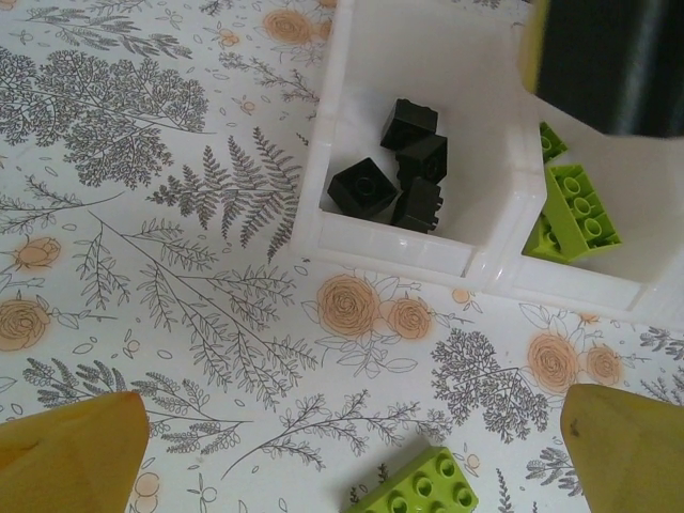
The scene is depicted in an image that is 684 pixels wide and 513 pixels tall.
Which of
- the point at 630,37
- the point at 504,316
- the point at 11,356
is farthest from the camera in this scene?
the point at 504,316

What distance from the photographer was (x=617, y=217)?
30.4 cm

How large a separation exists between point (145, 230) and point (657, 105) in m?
0.245

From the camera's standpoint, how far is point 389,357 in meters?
0.253

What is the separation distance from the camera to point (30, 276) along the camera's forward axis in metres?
0.219

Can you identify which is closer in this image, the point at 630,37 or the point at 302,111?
the point at 630,37

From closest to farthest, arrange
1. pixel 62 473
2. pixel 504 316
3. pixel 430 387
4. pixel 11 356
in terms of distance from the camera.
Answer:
pixel 62 473 < pixel 11 356 < pixel 430 387 < pixel 504 316

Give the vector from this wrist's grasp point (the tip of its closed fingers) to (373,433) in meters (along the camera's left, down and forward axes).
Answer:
(-0.014, 0.065, 0.140)

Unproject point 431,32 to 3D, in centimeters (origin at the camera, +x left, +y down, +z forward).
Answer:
(-5.9, -15.5, 28.5)

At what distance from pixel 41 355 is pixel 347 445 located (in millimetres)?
164

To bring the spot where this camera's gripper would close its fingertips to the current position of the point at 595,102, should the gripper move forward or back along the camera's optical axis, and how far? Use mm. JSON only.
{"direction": "forward", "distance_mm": 35}

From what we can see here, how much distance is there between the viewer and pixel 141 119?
10.74 inches

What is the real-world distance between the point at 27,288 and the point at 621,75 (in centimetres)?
27.5

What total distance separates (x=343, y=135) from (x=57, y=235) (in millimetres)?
194

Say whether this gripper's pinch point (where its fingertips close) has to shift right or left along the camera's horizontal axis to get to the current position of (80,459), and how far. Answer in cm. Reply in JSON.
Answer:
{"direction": "left", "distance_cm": 4.9}

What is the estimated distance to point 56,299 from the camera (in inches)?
8.58

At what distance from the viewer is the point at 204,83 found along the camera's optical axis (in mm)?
297

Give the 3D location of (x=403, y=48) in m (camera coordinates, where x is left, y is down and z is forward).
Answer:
(-0.041, -0.150, 0.297)

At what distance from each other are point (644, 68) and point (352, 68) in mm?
233

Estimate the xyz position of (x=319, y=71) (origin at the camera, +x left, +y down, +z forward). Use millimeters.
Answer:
(21, -148, 330)

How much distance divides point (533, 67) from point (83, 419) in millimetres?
167

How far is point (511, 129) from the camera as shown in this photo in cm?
24.5

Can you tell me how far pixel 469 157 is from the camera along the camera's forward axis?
0.288m

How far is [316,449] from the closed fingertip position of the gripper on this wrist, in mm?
147

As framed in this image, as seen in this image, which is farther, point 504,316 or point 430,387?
point 504,316

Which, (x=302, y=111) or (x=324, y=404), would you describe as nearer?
(x=324, y=404)

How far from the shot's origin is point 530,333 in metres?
0.286
